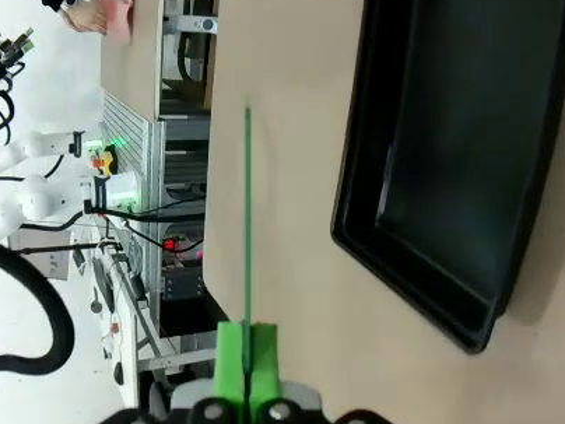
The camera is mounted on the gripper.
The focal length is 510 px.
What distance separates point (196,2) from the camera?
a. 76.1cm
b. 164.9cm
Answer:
b
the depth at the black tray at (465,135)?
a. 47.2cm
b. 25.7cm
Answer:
b
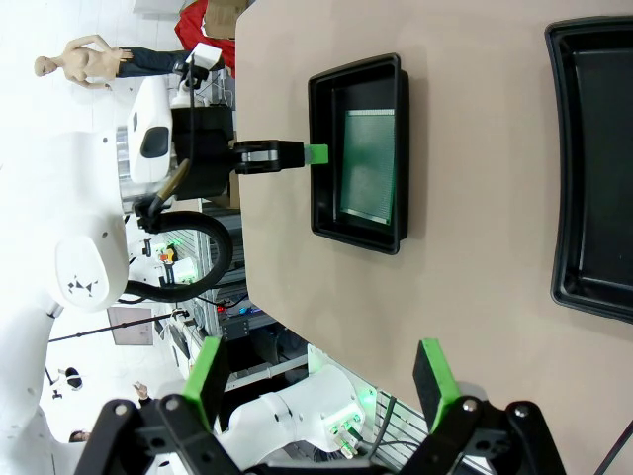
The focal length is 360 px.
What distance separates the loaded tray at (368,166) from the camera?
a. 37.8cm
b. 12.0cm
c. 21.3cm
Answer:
a
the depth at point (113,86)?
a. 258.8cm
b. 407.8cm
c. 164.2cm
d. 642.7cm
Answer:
a
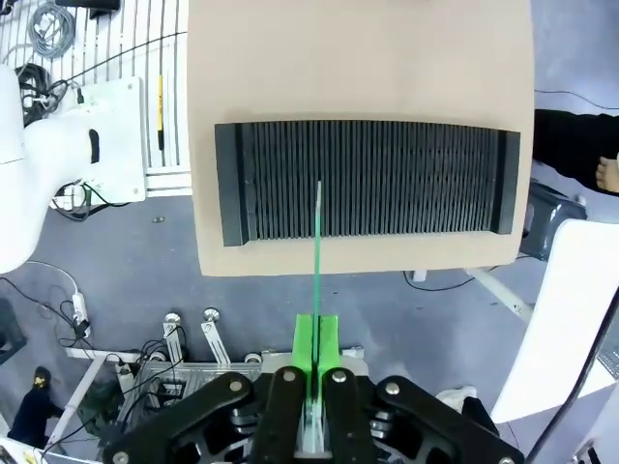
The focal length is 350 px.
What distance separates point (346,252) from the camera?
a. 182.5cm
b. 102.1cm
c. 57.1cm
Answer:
c
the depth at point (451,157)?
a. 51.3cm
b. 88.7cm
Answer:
a
